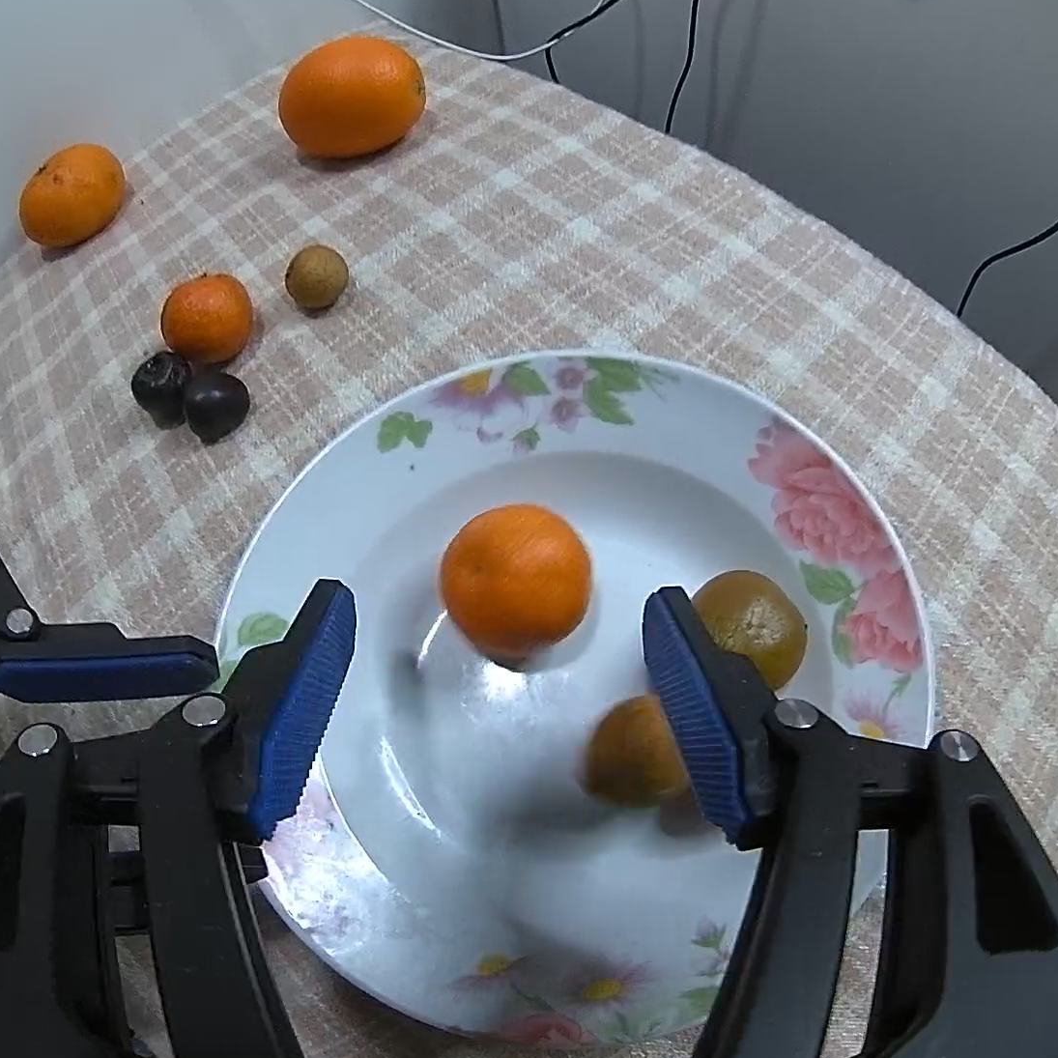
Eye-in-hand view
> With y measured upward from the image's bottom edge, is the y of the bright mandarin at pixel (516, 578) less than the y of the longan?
yes
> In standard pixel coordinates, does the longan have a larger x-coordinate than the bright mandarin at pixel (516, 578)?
no
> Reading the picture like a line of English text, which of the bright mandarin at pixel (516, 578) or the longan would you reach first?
the longan
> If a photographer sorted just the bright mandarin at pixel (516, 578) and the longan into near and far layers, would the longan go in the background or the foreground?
the background
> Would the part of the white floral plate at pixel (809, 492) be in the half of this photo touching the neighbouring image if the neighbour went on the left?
no
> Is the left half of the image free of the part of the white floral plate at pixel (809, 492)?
yes
